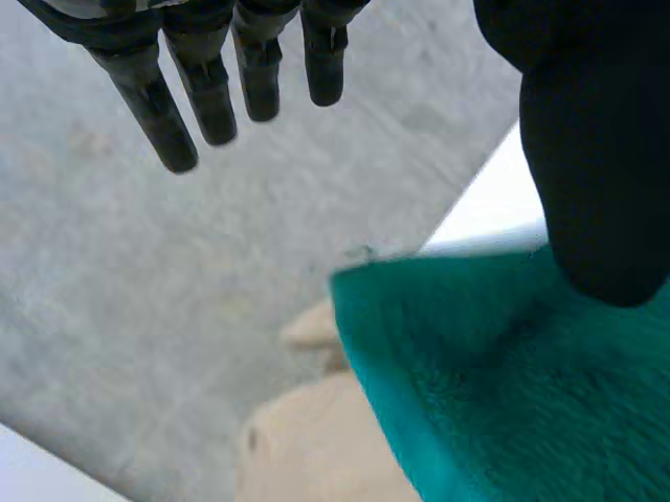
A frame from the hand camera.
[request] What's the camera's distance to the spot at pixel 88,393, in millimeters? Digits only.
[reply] 495
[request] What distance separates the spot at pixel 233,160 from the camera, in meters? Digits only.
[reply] 0.503
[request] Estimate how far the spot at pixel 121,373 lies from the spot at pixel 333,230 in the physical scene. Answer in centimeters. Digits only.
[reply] 31.4
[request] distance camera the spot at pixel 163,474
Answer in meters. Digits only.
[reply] 0.513
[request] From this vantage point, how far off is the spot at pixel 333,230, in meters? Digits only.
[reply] 0.525
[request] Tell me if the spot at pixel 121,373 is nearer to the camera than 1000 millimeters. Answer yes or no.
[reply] yes
